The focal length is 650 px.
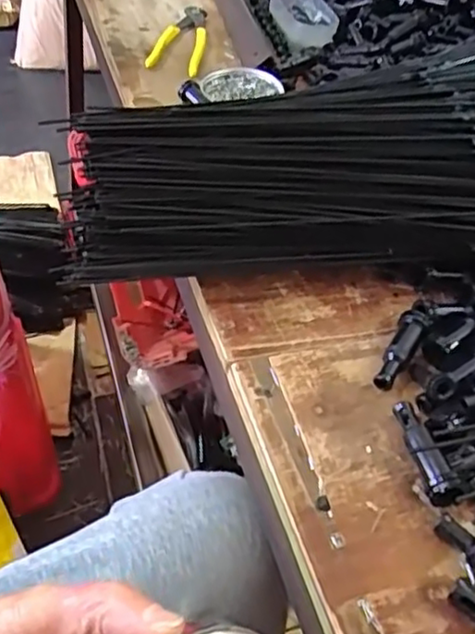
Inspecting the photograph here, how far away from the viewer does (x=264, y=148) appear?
1.632ft

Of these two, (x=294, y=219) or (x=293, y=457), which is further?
(x=294, y=219)

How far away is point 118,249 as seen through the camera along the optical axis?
480 mm

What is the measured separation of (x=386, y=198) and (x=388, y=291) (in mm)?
80

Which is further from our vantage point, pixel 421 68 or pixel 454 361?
pixel 421 68

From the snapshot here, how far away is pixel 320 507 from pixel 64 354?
0.974m

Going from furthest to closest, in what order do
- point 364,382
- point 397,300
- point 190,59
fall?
point 190,59 → point 397,300 → point 364,382

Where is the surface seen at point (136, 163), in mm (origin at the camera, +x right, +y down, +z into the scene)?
(-76, -116, 479)

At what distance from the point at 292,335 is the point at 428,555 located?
16.4 cm

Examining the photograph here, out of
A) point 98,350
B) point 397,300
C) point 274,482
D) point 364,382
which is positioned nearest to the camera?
point 274,482

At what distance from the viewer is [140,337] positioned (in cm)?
105.0

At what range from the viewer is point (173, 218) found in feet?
1.580

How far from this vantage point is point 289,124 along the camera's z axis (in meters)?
0.504

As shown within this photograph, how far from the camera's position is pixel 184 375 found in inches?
41.95

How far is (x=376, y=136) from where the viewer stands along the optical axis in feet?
1.682

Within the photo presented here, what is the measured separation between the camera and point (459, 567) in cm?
40.2

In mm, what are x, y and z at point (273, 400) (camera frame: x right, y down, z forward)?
(23, 55, 454)

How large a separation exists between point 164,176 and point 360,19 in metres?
0.454

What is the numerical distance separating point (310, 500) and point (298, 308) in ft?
0.497

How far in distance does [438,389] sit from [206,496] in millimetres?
173

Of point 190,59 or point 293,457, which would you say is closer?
point 293,457

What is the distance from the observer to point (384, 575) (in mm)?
394

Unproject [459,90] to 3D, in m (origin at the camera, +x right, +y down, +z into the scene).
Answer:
(0.188, -0.192, 0.550)
